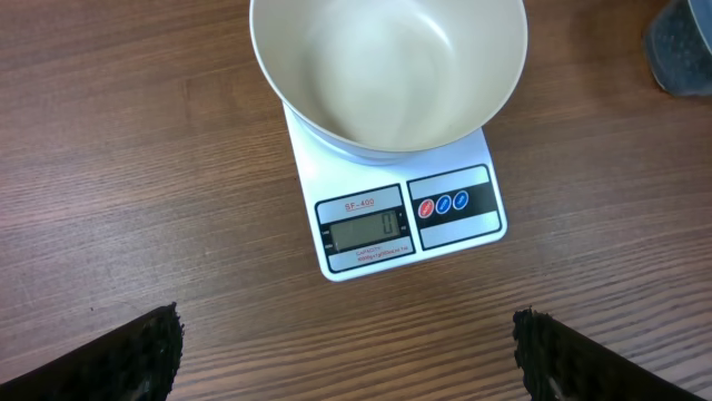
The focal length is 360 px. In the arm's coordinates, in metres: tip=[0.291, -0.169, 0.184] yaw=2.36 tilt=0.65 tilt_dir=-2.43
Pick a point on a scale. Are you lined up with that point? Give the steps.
Scale: at (398, 213)
Where the gripper would land if it went straight down: (340, 291)
Offset right in the image ≈ 0.043 m
Offset up in the image ≈ 0.060 m
Image right, in the arm's axes = (cos(yaw), sin(yaw)) = (cos(2.36), sin(2.36)) = (-0.710, 0.704)
Image up, in the arm's axes = (-sin(yaw), cos(yaw)) = (-0.704, -0.710)
Move = offset right × image right + offset up × image up = 0.043 × (-0.710, 0.704) + 0.060 × (-0.704, -0.710) = (-0.073, -0.012) m
New position = tip + move = (0.291, -0.169) + (-0.073, -0.012) = (0.218, -0.181) m
Length of the move = √((-0.073)² + (-0.012)²) = 0.074 m
Lined up (within 0.02 m)? 0.074 ≥ 0.02, so no
